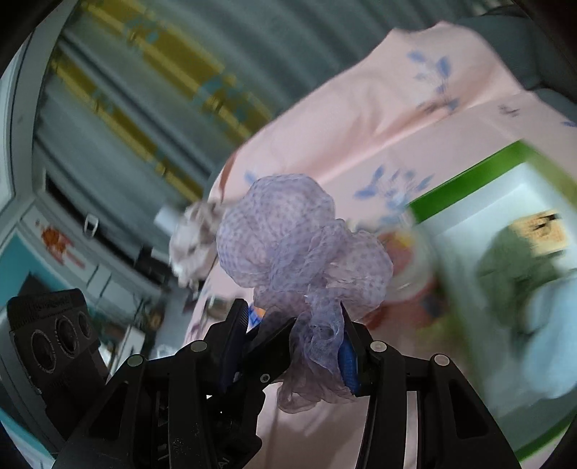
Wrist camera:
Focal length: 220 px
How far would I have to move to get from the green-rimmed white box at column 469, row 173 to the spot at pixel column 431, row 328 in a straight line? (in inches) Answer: about 7.1in
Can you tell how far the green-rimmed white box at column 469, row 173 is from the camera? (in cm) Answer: about 18.1cm
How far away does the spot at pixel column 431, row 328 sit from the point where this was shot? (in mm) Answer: about 190mm
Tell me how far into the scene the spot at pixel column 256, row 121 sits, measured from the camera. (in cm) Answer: about 93.9cm
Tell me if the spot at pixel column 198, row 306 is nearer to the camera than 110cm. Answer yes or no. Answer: yes
